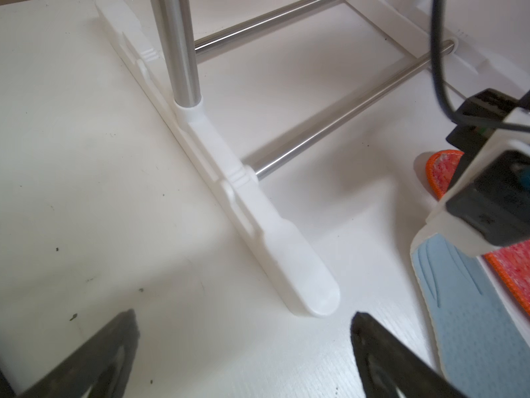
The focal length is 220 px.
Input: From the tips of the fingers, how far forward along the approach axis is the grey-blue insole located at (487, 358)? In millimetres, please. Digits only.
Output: 48
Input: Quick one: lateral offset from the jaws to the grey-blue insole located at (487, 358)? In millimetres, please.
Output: right 207
